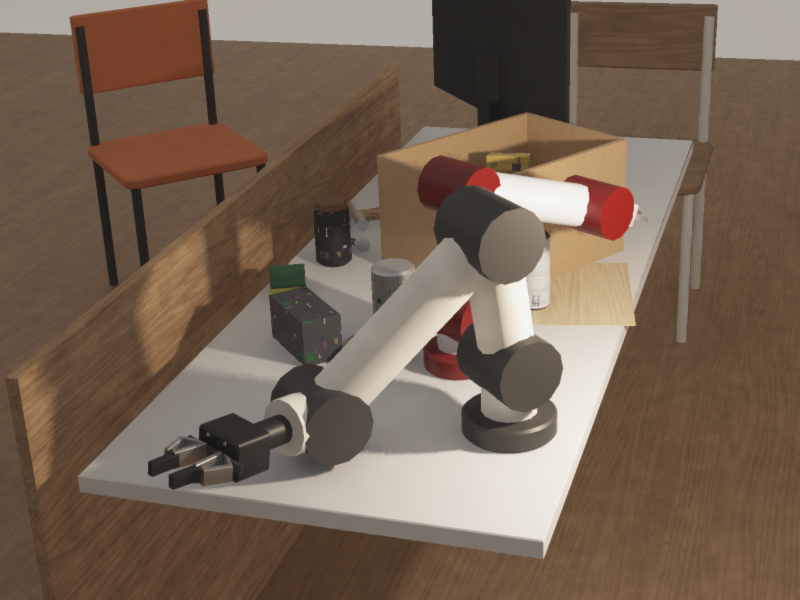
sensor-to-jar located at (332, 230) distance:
2.52 m.
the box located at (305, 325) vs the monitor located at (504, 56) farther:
The monitor.
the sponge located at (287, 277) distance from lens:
2.44 m.
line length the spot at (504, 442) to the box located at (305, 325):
0.42 m.
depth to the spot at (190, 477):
1.70 m.
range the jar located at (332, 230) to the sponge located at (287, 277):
0.14 m.
